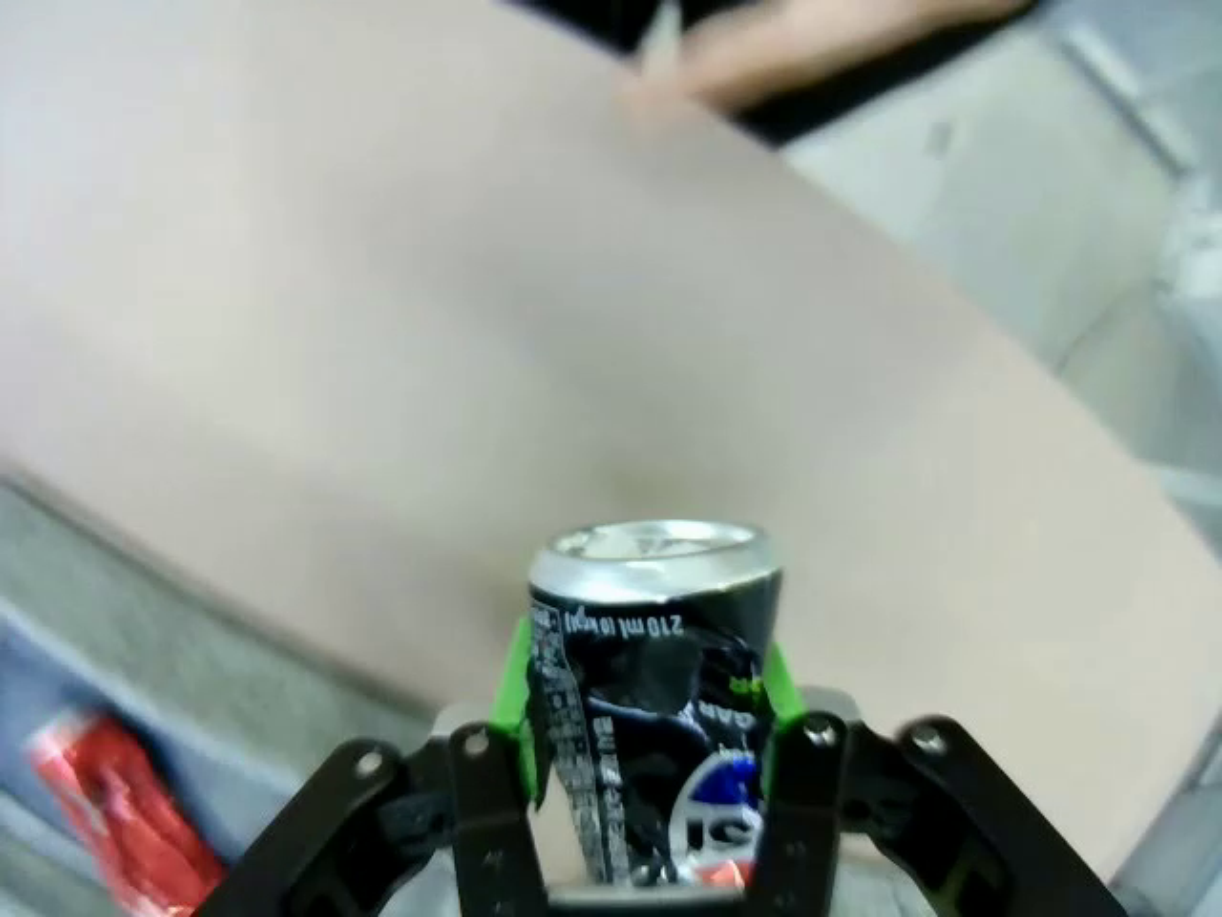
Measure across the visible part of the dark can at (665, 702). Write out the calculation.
Real size ≈ 4.3 cm
Edge pixels: (533, 702), (766, 702)
Apparent size = 766 - 533 = 233 px
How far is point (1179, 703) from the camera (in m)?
0.338
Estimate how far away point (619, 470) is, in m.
0.271
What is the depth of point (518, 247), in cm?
25.3
